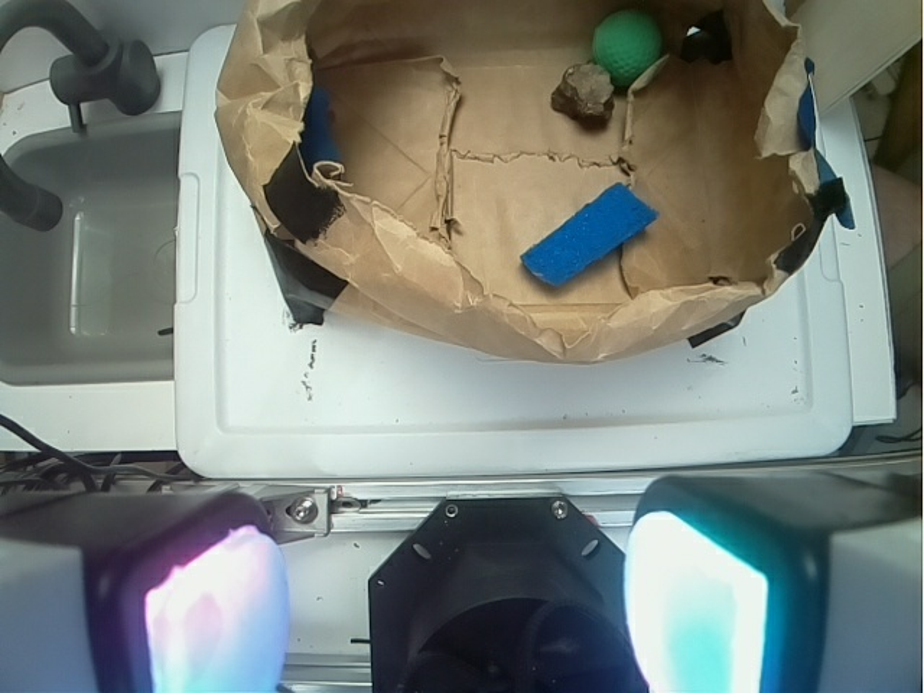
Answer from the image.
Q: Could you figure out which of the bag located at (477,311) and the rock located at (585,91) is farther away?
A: That's the rock.
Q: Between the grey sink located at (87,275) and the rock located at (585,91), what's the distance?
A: I get 15.1 inches.
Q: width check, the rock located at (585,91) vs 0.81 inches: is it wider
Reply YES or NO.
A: YES
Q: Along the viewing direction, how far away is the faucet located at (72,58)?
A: Roughly 10.8 inches from the viewpoint.
